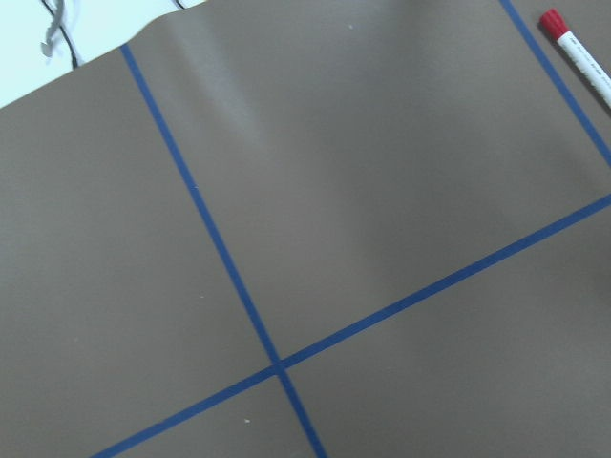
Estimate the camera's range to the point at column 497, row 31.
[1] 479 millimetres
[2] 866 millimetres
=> [1]
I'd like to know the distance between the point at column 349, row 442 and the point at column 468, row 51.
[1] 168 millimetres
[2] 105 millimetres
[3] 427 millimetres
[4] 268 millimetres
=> [3]
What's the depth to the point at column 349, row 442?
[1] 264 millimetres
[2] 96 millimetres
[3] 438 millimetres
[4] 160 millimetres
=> [3]
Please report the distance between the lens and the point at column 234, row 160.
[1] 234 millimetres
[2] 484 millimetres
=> [2]
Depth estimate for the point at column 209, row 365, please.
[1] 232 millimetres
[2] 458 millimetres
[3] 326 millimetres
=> [2]
